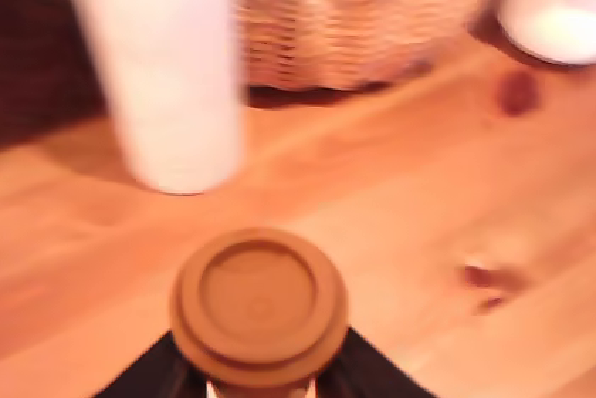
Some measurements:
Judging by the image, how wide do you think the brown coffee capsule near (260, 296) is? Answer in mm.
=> 25
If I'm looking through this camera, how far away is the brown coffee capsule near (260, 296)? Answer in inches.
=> 3.8
